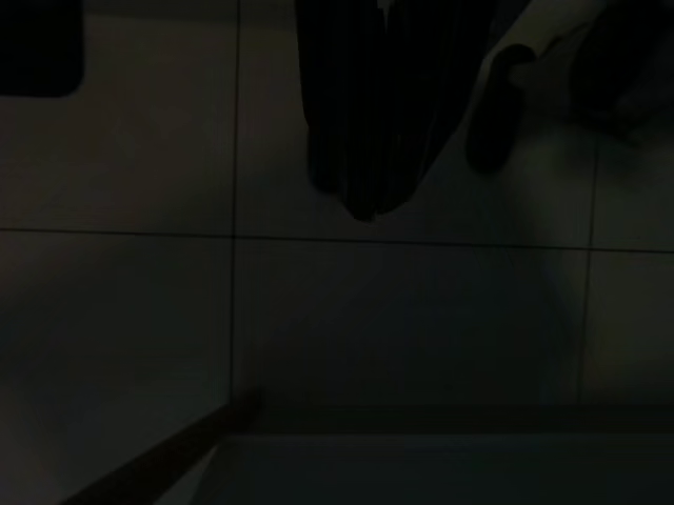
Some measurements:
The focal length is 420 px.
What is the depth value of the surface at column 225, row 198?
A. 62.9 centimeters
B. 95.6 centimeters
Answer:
A. 62.9 centimeters
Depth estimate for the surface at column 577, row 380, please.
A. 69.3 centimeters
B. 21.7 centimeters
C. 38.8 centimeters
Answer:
A. 69.3 centimeters
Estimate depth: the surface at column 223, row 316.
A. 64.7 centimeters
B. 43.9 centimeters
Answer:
A. 64.7 centimeters
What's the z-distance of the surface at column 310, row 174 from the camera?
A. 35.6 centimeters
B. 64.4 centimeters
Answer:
B. 64.4 centimeters
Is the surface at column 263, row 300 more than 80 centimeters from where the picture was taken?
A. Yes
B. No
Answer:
B. No
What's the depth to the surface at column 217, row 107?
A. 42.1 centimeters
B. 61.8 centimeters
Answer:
B. 61.8 centimeters
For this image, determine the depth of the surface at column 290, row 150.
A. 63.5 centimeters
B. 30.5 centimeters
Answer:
A. 63.5 centimeters
